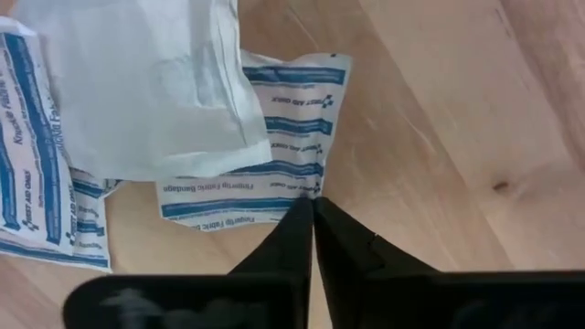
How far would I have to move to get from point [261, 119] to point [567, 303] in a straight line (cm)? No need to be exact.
8 centimeters
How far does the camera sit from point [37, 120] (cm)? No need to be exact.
10 centimeters
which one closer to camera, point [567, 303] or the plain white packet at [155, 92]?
Point [567, 303]
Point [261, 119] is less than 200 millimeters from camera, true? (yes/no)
Yes
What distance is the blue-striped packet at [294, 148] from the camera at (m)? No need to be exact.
0.10 meters
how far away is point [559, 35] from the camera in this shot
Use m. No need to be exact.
0.08 meters
